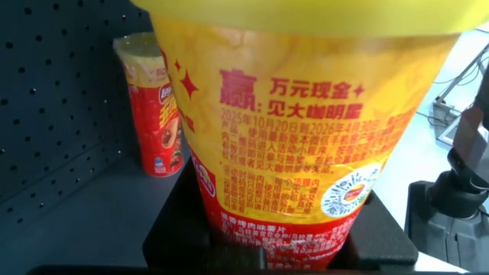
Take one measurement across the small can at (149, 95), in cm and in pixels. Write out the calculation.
Physical size ≈ 20.1 cm
Edge pixels: (135, 34), (169, 175)
Size in pixels = √((169 − 135)² + (175 − 34)²) = 145 px
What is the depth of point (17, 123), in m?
0.244
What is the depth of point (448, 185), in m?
0.416
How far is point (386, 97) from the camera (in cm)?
4.0
